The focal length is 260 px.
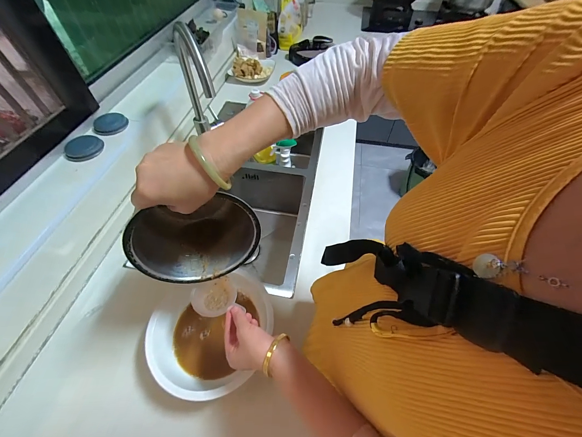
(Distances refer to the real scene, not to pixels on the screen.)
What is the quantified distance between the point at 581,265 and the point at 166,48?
1.131 m

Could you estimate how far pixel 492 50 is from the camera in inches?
7.63

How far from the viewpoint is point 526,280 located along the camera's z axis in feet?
0.474

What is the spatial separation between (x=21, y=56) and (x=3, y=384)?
0.730 m

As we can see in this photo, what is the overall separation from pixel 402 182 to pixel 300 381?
1.814 metres

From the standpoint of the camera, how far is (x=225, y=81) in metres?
1.130

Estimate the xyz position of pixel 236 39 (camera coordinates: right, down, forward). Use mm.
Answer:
(-240, -792, 1153)

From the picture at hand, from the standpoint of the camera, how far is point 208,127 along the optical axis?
813 mm

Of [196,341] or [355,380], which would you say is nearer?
[355,380]

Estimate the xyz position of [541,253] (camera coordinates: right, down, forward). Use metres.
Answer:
(0.138, 0.019, 0.143)

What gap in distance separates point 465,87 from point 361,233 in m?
1.432

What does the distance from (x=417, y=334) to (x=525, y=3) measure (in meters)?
2.248

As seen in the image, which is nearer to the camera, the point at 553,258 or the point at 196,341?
the point at 553,258

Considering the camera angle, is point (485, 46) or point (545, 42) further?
point (485, 46)

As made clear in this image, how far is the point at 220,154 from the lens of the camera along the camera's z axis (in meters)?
0.264

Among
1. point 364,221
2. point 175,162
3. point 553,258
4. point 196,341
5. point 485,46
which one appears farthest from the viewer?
point 364,221

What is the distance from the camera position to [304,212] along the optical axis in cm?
71.1

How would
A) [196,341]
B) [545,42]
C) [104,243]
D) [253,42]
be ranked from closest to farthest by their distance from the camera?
[545,42], [196,341], [104,243], [253,42]

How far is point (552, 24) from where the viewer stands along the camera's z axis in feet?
0.553

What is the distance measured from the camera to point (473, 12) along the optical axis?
1491 mm

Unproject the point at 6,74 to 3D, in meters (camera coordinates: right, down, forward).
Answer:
(-0.703, -0.356, 0.642)

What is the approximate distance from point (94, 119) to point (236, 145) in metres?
0.665

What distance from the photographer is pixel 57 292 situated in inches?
21.05
